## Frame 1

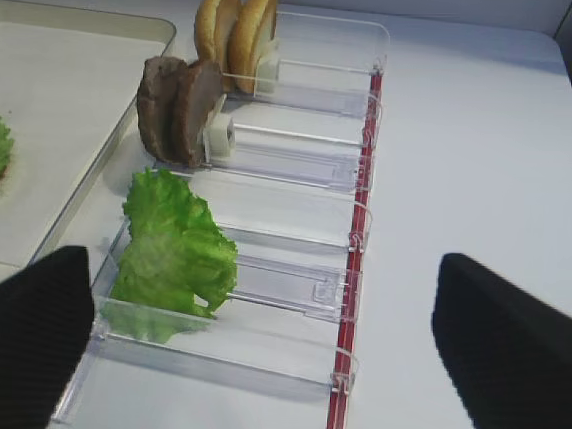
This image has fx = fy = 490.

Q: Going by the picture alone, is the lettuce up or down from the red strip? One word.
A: up
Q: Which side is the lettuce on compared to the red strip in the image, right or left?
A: left
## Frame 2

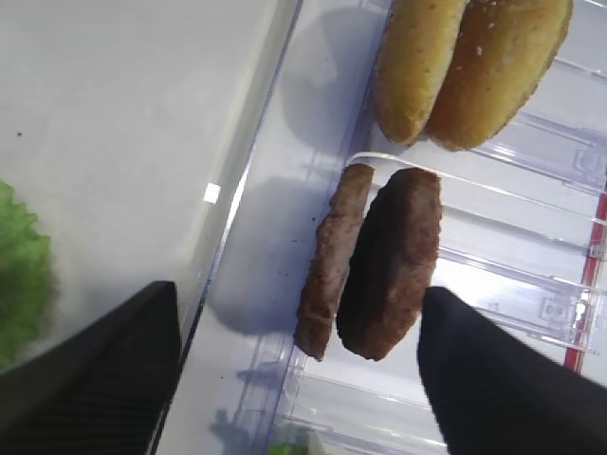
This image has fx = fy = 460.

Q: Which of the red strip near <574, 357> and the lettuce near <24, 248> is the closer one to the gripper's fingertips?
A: lettuce
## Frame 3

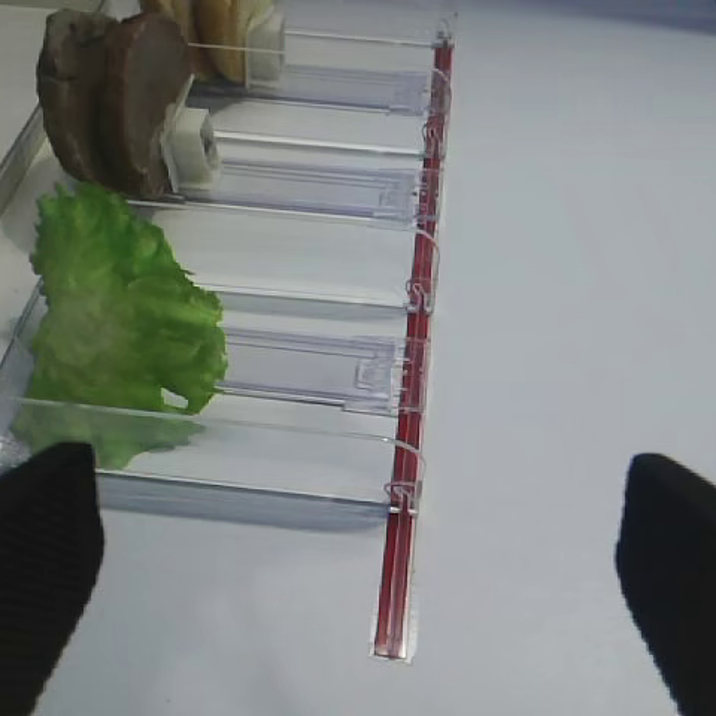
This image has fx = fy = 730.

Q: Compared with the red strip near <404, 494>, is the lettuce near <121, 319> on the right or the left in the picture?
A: left
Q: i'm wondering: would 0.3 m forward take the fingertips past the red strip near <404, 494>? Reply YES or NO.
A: YES
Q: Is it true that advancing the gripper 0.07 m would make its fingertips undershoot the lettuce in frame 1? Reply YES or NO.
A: YES
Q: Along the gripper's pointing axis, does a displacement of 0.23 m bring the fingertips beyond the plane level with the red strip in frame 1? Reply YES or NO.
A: YES
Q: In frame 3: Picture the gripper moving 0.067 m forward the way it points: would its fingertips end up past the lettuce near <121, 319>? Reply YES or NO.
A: NO
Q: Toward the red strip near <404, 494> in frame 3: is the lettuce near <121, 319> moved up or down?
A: down
